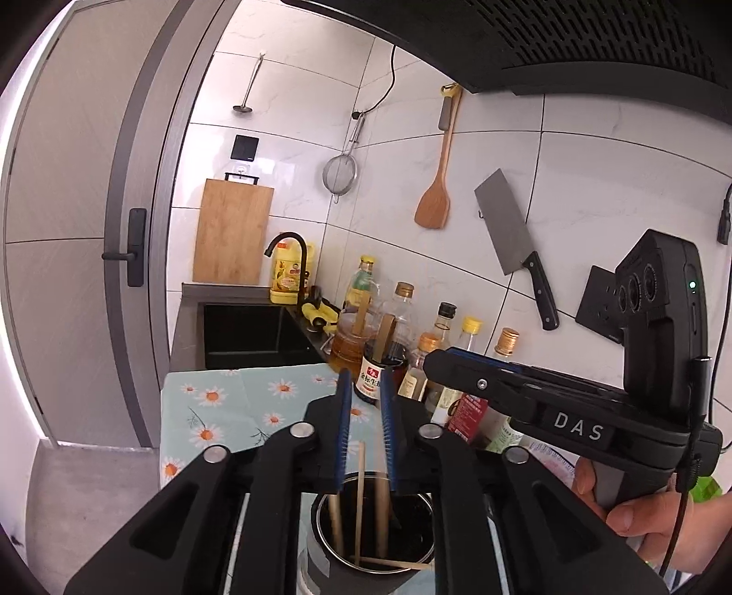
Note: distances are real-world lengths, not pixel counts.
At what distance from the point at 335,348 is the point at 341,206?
0.55 meters

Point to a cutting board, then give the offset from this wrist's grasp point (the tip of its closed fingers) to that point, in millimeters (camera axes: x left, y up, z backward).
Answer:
[230, 228], offset (477, 304, -746)

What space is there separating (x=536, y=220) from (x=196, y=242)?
0.97 meters

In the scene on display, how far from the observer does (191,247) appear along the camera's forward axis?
2.767 ft

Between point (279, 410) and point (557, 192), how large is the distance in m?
0.63

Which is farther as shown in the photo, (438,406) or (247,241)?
(247,241)

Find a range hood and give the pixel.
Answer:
(549, 41)

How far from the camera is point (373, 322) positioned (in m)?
0.64

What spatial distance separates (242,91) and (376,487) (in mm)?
1125

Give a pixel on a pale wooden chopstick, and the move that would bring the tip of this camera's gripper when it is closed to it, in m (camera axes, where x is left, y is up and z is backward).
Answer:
(359, 485), offset (0.007, -0.121, -0.080)

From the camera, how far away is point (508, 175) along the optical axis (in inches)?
17.06

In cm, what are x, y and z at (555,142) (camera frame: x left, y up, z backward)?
(-32.1, 28.0, -34.3)

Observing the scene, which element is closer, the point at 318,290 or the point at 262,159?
the point at 262,159

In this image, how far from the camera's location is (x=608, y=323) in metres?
0.29

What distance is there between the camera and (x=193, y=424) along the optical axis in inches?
15.25

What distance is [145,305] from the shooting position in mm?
820

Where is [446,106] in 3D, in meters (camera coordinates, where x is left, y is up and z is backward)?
(-0.179, 0.454, -0.510)

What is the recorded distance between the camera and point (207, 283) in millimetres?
898

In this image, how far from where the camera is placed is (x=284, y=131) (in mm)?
845

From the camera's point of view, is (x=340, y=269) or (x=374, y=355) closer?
(x=374, y=355)

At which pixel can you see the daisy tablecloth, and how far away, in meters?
(214, 403), 0.454 meters

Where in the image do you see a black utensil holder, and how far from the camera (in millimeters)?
(320, 508), 175 millimeters
